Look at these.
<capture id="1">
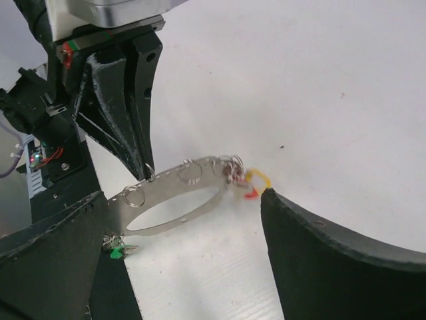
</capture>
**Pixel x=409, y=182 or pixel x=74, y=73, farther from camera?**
pixel x=409, y=182

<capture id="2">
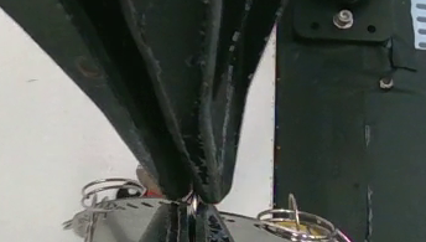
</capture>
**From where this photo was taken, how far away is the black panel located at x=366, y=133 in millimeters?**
363

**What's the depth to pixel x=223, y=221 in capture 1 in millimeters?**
386

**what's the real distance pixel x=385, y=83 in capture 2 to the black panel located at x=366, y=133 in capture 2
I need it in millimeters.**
38

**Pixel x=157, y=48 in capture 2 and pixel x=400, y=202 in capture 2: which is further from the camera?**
pixel x=400, y=202 in capture 2

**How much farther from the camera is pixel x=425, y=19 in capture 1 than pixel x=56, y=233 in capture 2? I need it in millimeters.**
186

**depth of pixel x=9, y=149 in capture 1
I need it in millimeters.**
554

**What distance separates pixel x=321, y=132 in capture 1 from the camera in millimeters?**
434

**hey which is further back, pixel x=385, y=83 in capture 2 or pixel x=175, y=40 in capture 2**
pixel x=385, y=83 in capture 2

